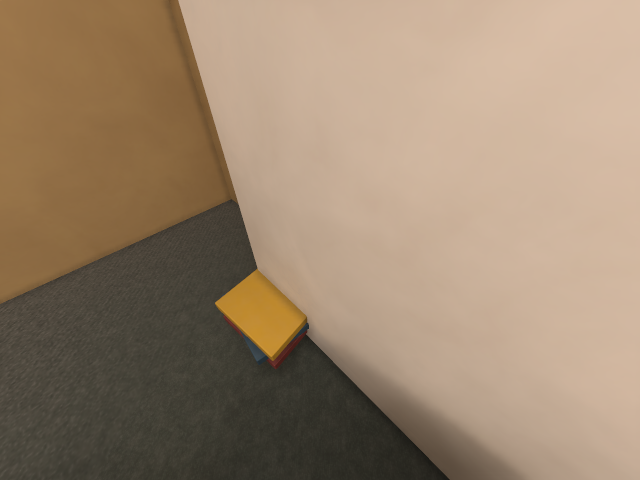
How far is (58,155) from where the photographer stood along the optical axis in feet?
3.516

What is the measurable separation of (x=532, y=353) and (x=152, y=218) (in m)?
1.869

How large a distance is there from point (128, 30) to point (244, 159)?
108.9cm

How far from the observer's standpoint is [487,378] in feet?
1.281

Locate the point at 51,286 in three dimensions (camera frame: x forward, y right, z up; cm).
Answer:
(125.7, -148.9, -25.8)

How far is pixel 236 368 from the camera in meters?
0.971

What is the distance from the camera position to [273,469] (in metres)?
0.755

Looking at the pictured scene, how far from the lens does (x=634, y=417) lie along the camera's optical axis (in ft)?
0.852

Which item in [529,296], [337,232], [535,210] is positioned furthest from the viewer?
[337,232]

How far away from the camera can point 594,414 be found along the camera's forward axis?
291 millimetres

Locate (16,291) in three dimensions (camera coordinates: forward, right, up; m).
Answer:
(1.201, -1.608, -0.273)

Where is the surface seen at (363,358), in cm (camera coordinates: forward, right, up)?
(72.9, 14.0, -38.1)

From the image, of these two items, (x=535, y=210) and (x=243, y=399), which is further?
(x=243, y=399)

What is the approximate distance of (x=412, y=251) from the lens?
0.365 metres

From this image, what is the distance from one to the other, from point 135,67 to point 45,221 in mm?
897

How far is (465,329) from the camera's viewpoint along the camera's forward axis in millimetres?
370

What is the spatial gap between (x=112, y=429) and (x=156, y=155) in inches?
52.06

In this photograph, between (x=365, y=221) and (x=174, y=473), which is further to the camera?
(x=174, y=473)

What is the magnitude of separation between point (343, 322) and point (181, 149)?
4.770 ft

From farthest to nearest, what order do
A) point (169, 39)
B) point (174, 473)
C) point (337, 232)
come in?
1. point (169, 39)
2. point (174, 473)
3. point (337, 232)

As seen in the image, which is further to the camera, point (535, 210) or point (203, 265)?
point (203, 265)

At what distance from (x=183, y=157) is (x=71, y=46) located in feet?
1.983

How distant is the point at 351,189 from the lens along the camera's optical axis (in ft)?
1.282
